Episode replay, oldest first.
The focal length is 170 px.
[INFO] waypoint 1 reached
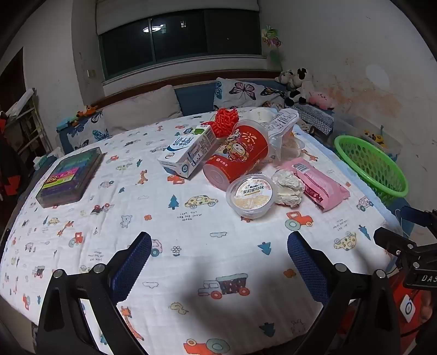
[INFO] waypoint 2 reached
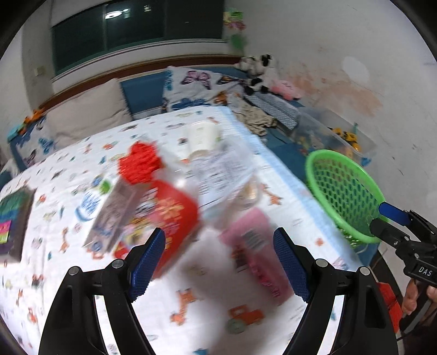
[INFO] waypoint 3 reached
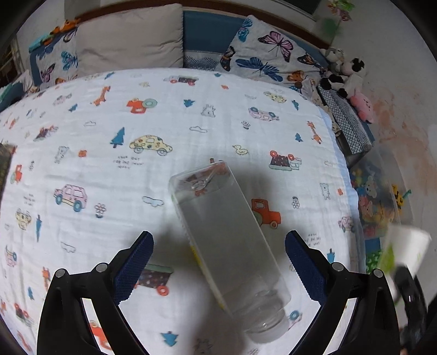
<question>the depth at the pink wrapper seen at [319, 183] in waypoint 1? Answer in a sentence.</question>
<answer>The camera's distance to the pink wrapper seen at [319, 183] in waypoint 1 comes out to 0.233m.</answer>
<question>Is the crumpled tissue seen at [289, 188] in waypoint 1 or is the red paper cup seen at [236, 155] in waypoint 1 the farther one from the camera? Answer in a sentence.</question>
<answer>Ranking the crumpled tissue seen at [289, 188] in waypoint 1 and the red paper cup seen at [236, 155] in waypoint 1 by depth, the farther comes out as the red paper cup.</answer>
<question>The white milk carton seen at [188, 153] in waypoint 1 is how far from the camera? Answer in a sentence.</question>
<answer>The white milk carton seen at [188, 153] in waypoint 1 lies at roughly 0.290m from the camera.</answer>
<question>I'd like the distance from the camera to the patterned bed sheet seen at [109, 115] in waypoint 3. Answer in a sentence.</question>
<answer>From the lens, the patterned bed sheet seen at [109, 115] in waypoint 3 is about 0.184m away.</answer>
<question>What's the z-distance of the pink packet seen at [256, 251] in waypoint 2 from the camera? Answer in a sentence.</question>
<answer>The estimated depth of the pink packet seen at [256, 251] in waypoint 2 from the camera is 0.181m.</answer>
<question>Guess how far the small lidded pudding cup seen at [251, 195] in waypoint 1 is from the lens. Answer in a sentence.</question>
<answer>Measured from the camera, the small lidded pudding cup seen at [251, 195] in waypoint 1 is 0.225m away.</answer>
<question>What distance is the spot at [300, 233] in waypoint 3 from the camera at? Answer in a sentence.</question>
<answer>Relative to the camera, the spot at [300, 233] in waypoint 3 sits at a depth of 0.176m.</answer>
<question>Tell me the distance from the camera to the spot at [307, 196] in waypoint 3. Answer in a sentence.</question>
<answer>The distance between the lens and the spot at [307, 196] in waypoint 3 is 0.199m.</answer>
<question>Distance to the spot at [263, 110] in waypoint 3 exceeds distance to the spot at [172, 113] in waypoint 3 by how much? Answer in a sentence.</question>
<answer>Subtracting the depth of the spot at [172, 113] in waypoint 3 from that of the spot at [263, 110] in waypoint 3 gives 0.045m.</answer>
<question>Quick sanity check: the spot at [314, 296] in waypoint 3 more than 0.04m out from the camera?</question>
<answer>Yes.</answer>
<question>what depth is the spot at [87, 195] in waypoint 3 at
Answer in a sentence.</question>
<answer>The spot at [87, 195] in waypoint 3 lies at roughly 0.139m from the camera.</answer>
